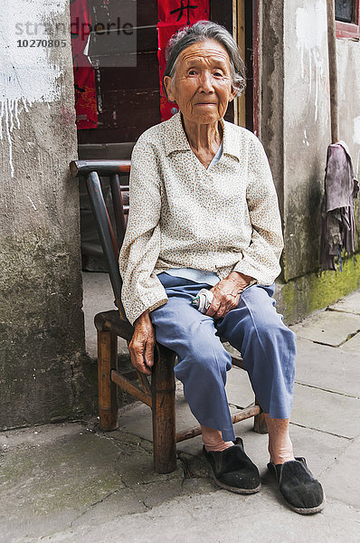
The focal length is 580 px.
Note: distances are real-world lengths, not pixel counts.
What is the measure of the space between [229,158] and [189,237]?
0.37 meters

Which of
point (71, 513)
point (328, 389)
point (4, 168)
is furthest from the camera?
point (328, 389)

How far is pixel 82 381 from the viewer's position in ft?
9.08

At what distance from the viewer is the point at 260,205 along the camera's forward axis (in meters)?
2.42

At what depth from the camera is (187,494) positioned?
216 cm

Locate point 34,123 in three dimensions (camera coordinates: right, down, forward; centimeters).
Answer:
(-62, -63, 246)

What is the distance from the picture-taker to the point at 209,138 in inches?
93.9

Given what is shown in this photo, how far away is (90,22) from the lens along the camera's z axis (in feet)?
15.7

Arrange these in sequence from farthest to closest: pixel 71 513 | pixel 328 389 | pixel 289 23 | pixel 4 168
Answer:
pixel 289 23 → pixel 328 389 → pixel 4 168 → pixel 71 513

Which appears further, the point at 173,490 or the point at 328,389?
the point at 328,389

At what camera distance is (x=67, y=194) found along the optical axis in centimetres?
259

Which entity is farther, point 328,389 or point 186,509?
point 328,389

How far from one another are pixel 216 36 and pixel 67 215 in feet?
3.28

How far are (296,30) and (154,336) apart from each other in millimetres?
2532

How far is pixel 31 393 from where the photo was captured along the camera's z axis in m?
2.64

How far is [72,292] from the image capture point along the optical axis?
8.76 feet

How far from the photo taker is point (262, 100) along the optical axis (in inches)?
148

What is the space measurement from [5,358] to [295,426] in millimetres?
1360

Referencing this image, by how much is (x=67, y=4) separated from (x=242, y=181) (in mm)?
1076

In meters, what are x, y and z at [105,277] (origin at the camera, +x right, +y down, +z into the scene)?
(-0.60, 0.05, 4.59)

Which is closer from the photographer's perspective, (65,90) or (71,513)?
(71,513)

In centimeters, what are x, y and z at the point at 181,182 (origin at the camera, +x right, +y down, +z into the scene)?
(1, -36, 231)

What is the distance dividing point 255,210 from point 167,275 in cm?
47
